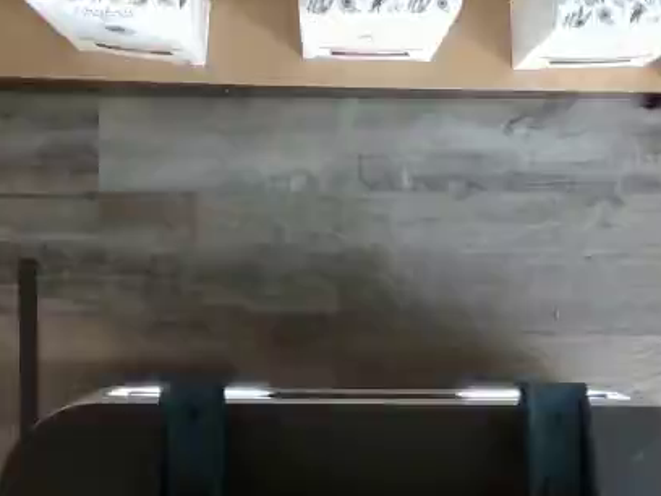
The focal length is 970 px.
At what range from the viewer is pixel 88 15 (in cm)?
77.8

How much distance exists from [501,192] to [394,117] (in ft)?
0.436

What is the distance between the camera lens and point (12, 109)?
1002mm

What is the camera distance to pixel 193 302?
3.270 feet

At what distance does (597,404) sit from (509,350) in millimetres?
359

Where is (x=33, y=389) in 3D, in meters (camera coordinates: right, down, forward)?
(-0.306, 0.146, 0.993)

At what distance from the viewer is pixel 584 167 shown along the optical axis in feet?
3.302

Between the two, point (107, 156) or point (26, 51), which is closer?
point (26, 51)

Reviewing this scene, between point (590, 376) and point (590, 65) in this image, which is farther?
point (590, 376)

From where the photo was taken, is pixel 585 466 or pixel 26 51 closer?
pixel 585 466

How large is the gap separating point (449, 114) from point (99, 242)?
383mm

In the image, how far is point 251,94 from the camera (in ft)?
3.295

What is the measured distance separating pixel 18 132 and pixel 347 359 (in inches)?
16.21

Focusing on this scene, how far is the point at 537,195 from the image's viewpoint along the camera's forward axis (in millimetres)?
1005

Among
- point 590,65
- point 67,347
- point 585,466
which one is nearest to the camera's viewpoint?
point 585,466

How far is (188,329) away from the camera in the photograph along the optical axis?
99.6cm

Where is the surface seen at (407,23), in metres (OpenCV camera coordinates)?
(0.060, -0.176, 0.775)

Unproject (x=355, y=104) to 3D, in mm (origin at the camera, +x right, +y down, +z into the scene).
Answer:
(26, -147, 1006)

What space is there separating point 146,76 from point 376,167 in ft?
0.814

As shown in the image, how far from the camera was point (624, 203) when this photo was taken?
100.6 cm

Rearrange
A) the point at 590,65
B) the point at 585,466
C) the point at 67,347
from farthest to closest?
the point at 67,347 > the point at 590,65 > the point at 585,466

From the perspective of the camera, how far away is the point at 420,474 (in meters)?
0.641

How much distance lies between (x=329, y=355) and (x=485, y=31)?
353 mm
